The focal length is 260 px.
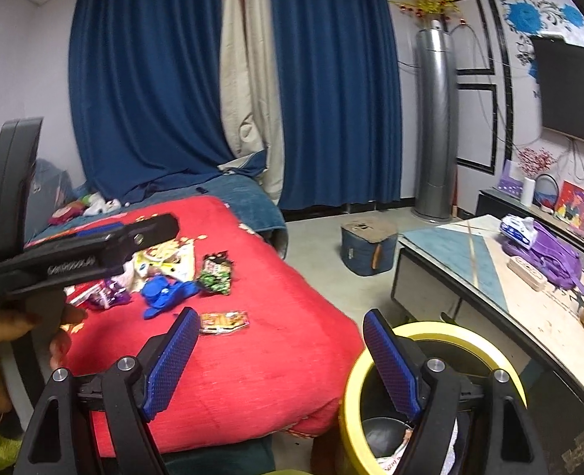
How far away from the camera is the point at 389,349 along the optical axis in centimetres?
8.6

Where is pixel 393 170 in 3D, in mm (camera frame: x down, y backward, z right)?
(-617, -2138, 926)

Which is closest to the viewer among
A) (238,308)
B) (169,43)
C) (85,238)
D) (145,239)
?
(85,238)

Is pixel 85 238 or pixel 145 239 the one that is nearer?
pixel 85 238

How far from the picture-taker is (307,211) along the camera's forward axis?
220.3 cm

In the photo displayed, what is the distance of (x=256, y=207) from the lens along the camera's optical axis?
1.11 m

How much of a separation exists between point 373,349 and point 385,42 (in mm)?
2433

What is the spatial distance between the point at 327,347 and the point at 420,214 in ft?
7.61

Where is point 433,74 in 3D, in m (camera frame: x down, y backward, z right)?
(-1.422, -1.617, 1.237)

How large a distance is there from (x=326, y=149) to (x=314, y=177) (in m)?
0.25

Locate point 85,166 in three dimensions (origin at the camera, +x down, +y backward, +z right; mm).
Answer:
(-525, -1309, -1454)

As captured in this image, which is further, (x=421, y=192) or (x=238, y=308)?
(x=421, y=192)

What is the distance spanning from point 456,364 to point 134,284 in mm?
535

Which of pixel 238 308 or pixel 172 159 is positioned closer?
pixel 238 308

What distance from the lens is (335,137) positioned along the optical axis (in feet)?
6.30

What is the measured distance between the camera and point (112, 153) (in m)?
1.36

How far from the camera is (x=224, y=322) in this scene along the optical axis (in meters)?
0.27

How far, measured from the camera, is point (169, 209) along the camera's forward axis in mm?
694

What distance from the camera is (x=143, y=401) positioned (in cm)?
5.7

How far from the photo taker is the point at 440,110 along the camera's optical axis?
171.3 centimetres

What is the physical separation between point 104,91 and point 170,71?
507mm

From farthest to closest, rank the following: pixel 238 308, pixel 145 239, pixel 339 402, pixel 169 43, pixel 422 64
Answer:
pixel 422 64, pixel 169 43, pixel 238 308, pixel 339 402, pixel 145 239

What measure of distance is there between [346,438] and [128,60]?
7.109 feet
